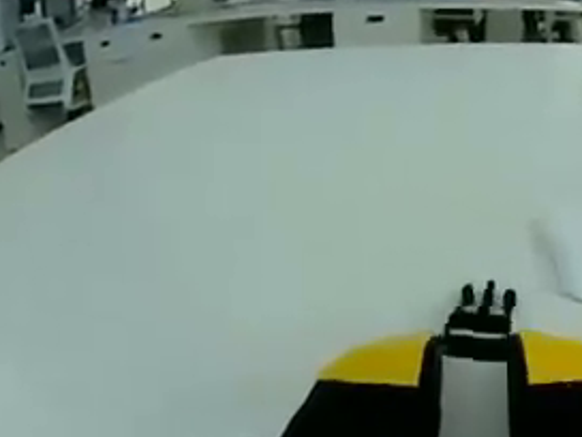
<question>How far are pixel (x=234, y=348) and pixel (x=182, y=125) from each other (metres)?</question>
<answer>0.281</answer>
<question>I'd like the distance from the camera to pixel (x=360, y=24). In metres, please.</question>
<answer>1.852</answer>
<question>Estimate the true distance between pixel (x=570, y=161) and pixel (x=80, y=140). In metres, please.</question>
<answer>0.416</answer>
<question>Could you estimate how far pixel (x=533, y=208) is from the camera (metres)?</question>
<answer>0.183</answer>
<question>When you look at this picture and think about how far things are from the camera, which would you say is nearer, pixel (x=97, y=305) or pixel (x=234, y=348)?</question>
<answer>pixel (x=234, y=348)</answer>
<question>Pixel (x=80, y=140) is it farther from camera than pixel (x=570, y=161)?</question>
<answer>Yes.</answer>
